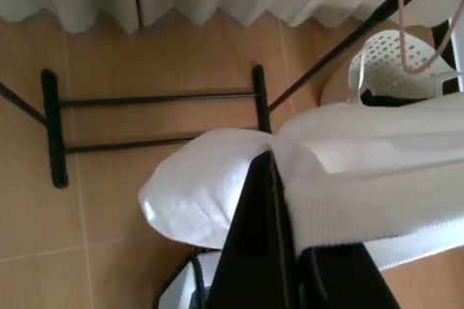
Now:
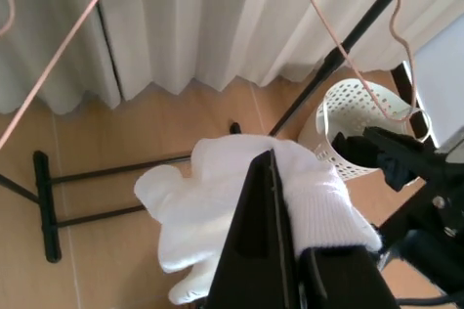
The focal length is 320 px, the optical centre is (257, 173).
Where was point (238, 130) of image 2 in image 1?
[261, 74]
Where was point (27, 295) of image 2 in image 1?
[33, 217]
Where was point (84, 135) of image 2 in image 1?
[97, 58]
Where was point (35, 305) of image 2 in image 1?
[41, 228]
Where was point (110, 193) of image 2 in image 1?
[121, 124]
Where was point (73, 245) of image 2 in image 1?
[81, 173]
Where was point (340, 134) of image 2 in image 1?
[368, 91]
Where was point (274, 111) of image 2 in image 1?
[302, 59]
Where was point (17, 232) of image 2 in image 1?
[23, 152]
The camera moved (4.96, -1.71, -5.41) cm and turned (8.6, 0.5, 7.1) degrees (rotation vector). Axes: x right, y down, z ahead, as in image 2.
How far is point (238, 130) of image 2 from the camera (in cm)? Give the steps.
Match in image 1: (261, 74)
Lens distortion: small
With the camera's turn undone = (261, 74) rotated by (-8.6, -0.5, -7.1) degrees = (249, 125)
Disparity in x = 249 − 238 = 11 px
Pixels from centre = 249 − 257 = -8 px
Depth = (focal length × move right − pixels from centre × move ahead) / disparity = (320 × 4.96 − (-8) × (-5.41)) / 11 = (1587.2 − 43.28) / 11 = 1543.92 / 11 = 140.4 cm
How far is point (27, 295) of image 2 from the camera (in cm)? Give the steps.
Match in image 1: (33, 217)
Lens distortion: small
With the camera's turn undone = (33, 217) rotated by (-8.6, -0.5, -7.1) degrees = (30, 297)
Disparity in x = 30 − 27 = 3 px, too small to triangulate
Depth by eye ≈ 103.5 cm
